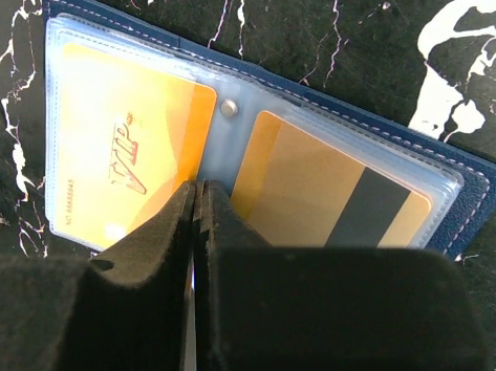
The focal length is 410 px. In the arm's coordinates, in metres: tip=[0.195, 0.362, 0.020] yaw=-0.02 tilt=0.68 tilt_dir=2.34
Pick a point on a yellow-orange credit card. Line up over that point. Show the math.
Yellow-orange credit card: pixel (133, 124)
Going straight down, the gripper lands at: (206, 180)
Gap right in the picture ~ -0.021 m
Gap up in the picture ~ 0.023 m
Picture right, in the arm's axes = (cos(yaw), sin(yaw)) = (cos(-0.02), sin(-0.02)) = (1.000, -0.020)
Picture up, in the arm's axes = (-sin(yaw), cos(yaw)) = (0.020, 1.000)
Move = gap right * picture right + gap up * picture up = -0.021 * (1.000, -0.020) + 0.023 * (0.020, 1.000) = (-0.021, 0.023) m
Target = tip + move = (0.195, 0.362) + (-0.021, 0.023) = (0.174, 0.385) m
Distance to move = sqrt((-0.021)**2 + 0.023**2) = 0.031 m
Lined up already (within 0.02 m)? 0.031 >= 0.02, so no
